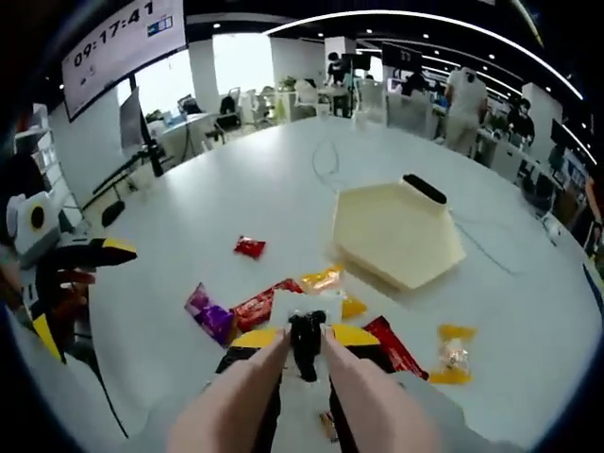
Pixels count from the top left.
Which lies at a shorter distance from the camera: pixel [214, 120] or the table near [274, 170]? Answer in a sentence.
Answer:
Pixel [214, 120] and the table near [274, 170] differ in depth, and the closer of them is the table near [274, 170].
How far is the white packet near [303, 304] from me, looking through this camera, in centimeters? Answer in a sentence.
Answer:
The estimated depth of the white packet near [303, 304] from the camera is 14.3 centimeters.
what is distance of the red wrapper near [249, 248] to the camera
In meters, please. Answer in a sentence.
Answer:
Along the camera's viewing axis, the red wrapper near [249, 248] is 0.273 meters out.
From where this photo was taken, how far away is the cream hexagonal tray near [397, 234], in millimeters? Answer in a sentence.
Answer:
The distance from the camera to the cream hexagonal tray near [397, 234] is 286 millimeters.
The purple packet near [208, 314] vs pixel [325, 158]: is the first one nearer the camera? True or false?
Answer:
True
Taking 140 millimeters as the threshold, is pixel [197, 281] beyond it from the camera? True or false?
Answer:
True
